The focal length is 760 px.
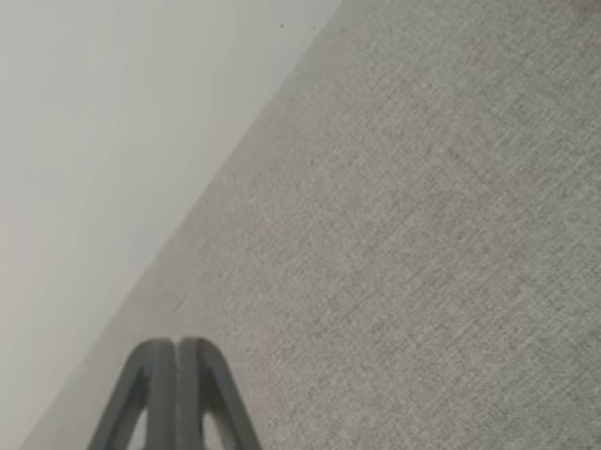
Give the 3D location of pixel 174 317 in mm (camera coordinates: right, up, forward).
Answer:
(-62, -46, 369)

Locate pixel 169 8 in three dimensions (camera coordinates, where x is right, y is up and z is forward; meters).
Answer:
(-0.098, 0.164, 0.569)

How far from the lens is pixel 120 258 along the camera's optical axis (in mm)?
650

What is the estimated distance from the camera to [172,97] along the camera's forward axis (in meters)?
0.604

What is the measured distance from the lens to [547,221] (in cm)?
21.4

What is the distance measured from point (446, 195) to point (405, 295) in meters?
0.034

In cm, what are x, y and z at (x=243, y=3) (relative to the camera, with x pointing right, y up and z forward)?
(-4.4, 17.0, 58.7)

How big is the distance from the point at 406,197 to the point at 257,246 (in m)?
0.088

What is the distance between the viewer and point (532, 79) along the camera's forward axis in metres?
0.245

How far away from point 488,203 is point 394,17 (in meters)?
0.131

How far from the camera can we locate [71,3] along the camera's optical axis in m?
0.541

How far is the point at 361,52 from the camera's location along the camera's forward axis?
0.345 m

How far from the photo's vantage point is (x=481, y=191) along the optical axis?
0.781ft

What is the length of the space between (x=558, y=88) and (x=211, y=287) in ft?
0.573

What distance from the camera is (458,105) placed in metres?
0.267

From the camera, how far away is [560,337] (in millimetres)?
195
